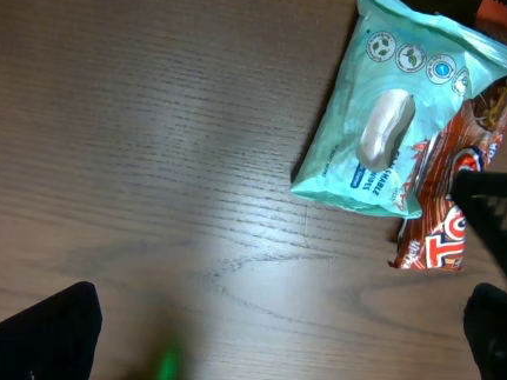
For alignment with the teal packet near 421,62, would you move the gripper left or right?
right
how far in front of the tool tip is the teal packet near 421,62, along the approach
4.4 inches
